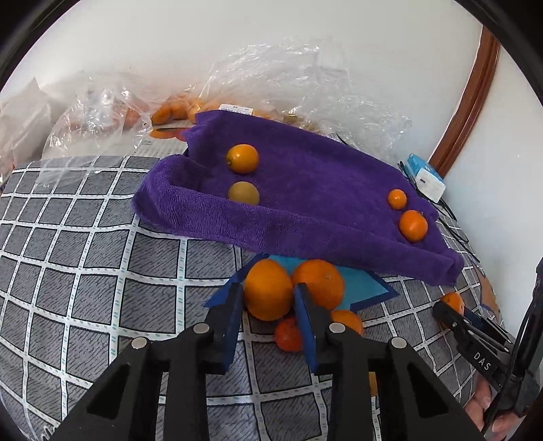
What depth would a depth sensor at the camera report for the surface at 181,311?

116 millimetres

Is the surface at 134,222 at a shallower depth than the surface at 378,162?

yes

Distance of the surface at 414,107 from the lens?

374 millimetres

